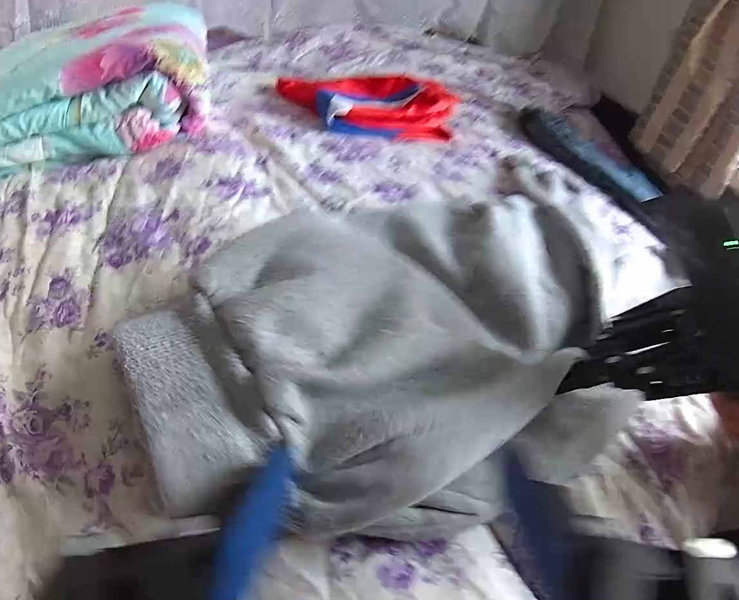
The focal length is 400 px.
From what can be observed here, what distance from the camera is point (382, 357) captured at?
0.569 ft

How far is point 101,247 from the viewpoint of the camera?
0.774ft

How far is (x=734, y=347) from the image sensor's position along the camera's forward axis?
0.148m

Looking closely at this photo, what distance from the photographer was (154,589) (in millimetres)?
52

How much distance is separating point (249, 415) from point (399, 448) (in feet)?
0.190

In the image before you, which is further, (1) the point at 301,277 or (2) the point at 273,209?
(2) the point at 273,209

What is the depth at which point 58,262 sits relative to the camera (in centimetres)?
21.5

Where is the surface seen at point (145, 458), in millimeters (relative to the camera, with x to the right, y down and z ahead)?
(-104, 68, 151)

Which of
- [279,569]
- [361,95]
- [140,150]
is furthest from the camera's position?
[361,95]

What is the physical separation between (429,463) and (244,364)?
8.1 cm

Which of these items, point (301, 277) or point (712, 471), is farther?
point (712, 471)

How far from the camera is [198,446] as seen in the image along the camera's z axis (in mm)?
118

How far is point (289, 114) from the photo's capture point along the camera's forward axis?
0.495 meters

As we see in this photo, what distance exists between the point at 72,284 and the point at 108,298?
1.33 inches

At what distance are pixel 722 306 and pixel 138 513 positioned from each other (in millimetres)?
310

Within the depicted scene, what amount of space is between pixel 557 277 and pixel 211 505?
287 mm

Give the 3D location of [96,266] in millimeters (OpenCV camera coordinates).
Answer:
(-184, -29, 224)

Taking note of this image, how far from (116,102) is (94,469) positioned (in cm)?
34.3

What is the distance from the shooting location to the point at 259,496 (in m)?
0.093

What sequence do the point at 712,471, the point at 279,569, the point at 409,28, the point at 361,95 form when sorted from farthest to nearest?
the point at 409,28 → the point at 361,95 → the point at 712,471 → the point at 279,569

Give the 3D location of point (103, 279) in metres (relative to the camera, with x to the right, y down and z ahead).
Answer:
(-0.173, -0.019, 0.217)

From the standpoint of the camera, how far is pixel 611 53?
33.84 inches

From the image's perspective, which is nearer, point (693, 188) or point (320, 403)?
point (320, 403)
